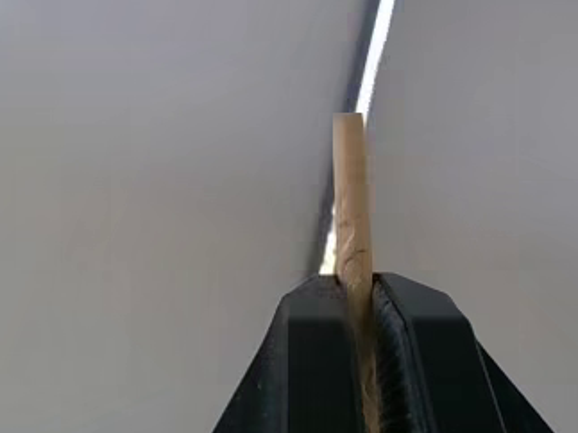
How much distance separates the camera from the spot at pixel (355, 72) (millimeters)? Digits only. 733
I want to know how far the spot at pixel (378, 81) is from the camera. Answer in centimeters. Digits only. 74.6
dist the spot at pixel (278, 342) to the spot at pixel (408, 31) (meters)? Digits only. 0.720
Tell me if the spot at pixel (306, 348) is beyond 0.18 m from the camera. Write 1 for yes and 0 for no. 0
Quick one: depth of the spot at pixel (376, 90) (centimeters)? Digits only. 74.6
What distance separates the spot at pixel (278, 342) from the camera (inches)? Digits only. 3.0
